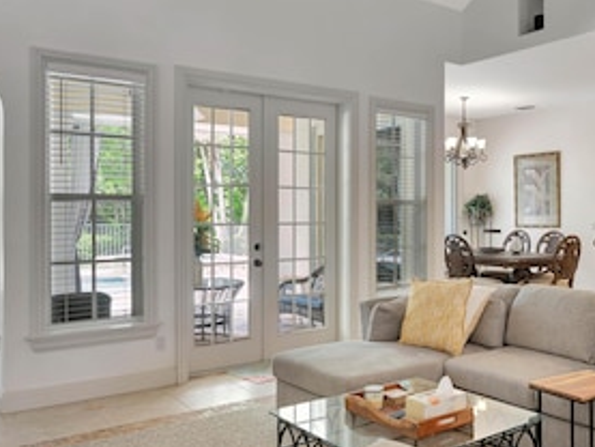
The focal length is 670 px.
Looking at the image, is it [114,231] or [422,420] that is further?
[114,231]

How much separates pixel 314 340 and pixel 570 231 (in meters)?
4.61

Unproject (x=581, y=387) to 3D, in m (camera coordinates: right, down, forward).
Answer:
(1.23, 0.72, 2.71)

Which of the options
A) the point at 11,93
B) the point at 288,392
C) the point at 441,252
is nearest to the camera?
the point at 288,392

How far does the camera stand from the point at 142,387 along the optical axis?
510 centimetres

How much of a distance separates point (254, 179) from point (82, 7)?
175cm

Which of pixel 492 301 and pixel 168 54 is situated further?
pixel 168 54

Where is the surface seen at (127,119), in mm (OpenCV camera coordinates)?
(-1166, -749, 5104)

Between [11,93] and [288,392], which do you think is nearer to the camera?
[288,392]

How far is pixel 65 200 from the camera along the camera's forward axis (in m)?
4.90

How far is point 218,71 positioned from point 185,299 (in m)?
1.75

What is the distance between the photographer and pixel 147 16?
5076 millimetres

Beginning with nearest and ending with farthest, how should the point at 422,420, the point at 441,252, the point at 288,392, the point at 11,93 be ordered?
the point at 422,420 → the point at 288,392 → the point at 11,93 → the point at 441,252

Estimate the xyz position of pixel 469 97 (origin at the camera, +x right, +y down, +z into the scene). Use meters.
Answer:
(2.21, -1.62, 8.28)

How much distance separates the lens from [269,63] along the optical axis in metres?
5.55

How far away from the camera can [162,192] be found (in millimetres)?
5164

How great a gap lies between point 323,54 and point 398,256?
1.98 metres

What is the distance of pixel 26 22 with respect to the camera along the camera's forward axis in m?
4.71

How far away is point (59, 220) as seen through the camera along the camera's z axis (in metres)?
4.89

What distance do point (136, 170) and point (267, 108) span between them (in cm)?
123

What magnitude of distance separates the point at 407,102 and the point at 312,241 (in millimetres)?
1593

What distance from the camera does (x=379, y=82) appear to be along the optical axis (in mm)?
6055

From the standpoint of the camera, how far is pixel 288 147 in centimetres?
585
